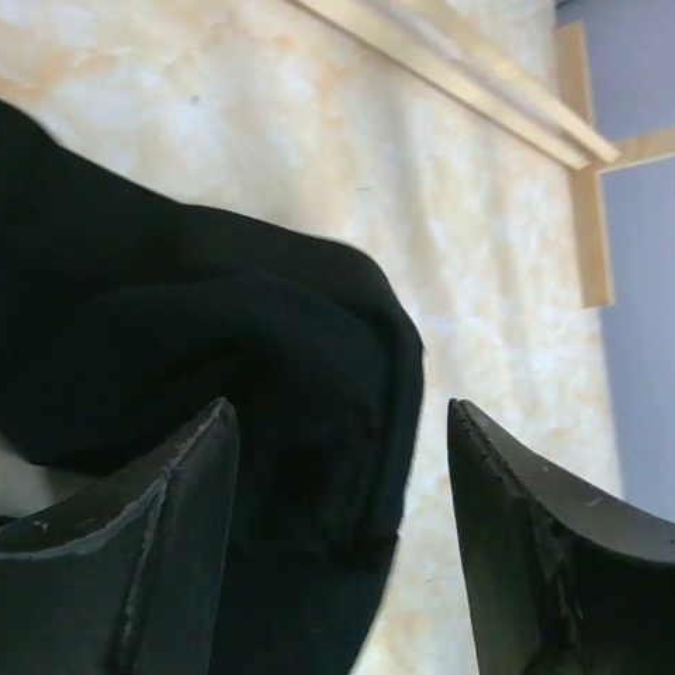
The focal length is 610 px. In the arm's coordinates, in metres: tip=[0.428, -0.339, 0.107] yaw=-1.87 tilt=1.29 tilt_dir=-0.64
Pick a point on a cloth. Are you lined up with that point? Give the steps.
Cloth: at (137, 303)
Going straight down, the gripper lands at: (279, 423)
Gap right in the picture ~ -0.030 m
Gap up in the picture ~ 0.033 m
Picture right, in the arm's axes = (cos(yaw), sin(yaw)) = (cos(-1.87), sin(-1.87)) = (-0.295, -0.956)
Picture up, in the arm's axes = (-sin(yaw), cos(yaw)) = (0.956, -0.295)
Move = gap right * picture right + gap up * picture up = -0.030 * (-0.295, -0.956) + 0.033 * (0.956, -0.295) = (0.040, 0.019) m
New position = tip + move = (0.428, -0.339) + (0.040, 0.019) = (0.468, -0.320) m
Length of the move = sqrt(0.040**2 + 0.019**2) = 0.044 m
Lined up (within 0.02 m)? 0.044 >= 0.02, so no
